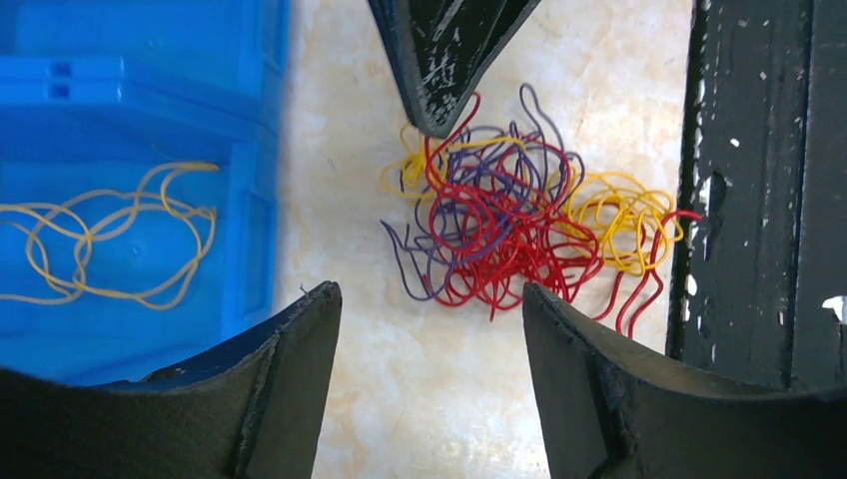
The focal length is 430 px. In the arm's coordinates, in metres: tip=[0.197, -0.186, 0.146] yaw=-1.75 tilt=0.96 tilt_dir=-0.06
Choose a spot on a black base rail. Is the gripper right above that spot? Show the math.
Black base rail: at (759, 201)
Where the gripper would land: (465, 284)
Error right in the image ≈ 0.184 m
Error up in the image ≈ 0.053 m
Image right, in the arm's axes = (cos(yaw), sin(yaw)) = (cos(-1.75), sin(-1.75)) = (-0.178, -0.984)
Image up, in the arm's axes = (-sin(yaw), cos(yaw)) = (0.984, -0.178)
Move = error right · image right + error up · image up = 0.184 · (-0.178, -0.984) + 0.053 · (0.984, -0.178) = (0.019, -0.190) m
Target = tip + move = (0.197, -0.186) + (0.019, -0.190) = (0.216, -0.376) m
Distance to move = √(0.019² + (-0.190)²) = 0.191 m
Lined up (within 0.02 m)? 0.191 ≥ 0.02, so no
